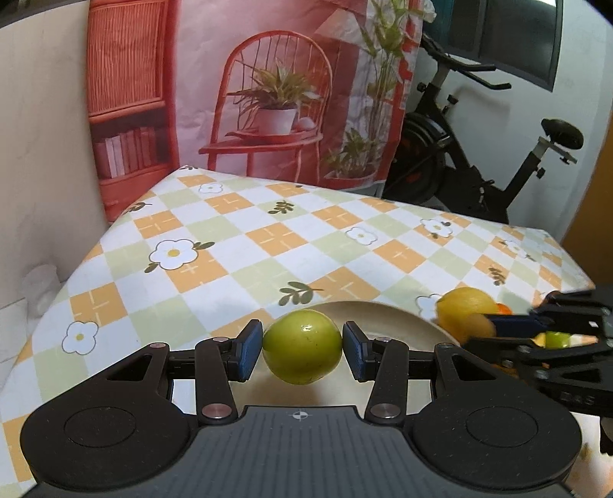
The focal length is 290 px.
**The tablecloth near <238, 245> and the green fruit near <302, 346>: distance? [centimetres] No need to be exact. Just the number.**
21

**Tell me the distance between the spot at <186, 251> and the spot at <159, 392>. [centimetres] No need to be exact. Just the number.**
26

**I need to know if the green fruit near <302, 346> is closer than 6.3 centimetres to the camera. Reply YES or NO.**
NO.

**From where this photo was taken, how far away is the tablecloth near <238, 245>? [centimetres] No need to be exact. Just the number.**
33

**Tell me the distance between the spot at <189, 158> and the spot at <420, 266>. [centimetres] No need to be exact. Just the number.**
63

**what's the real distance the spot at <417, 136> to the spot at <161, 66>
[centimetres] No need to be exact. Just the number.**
118

